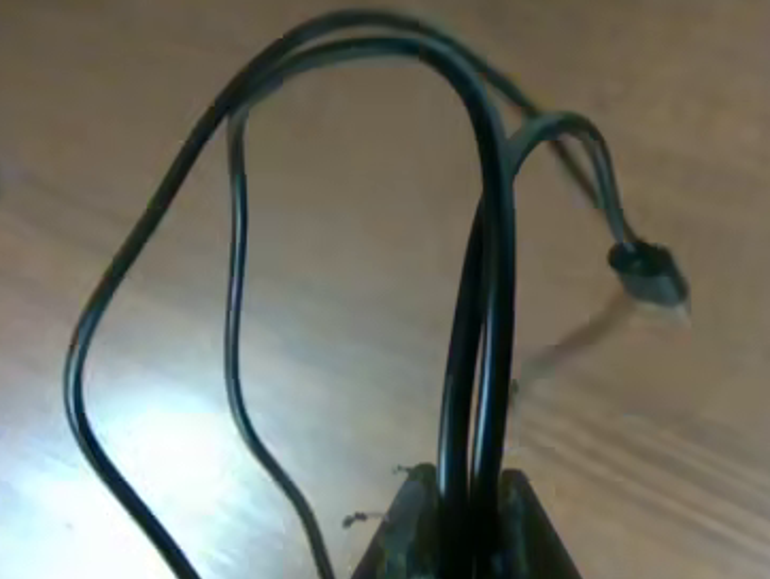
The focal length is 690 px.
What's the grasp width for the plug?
Close to 3.8cm.
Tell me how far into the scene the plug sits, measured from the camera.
It's about 32.8cm away.
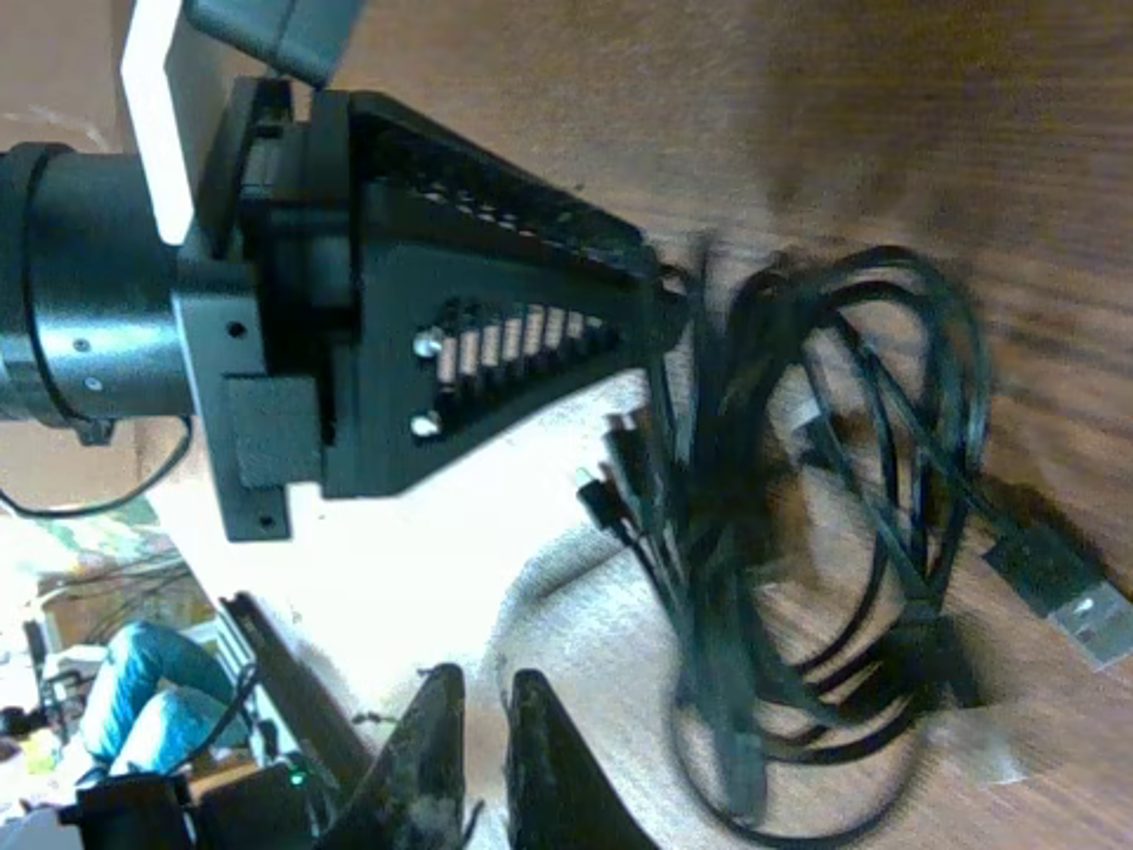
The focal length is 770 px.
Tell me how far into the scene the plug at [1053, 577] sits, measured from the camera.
It's about 15.5cm away.
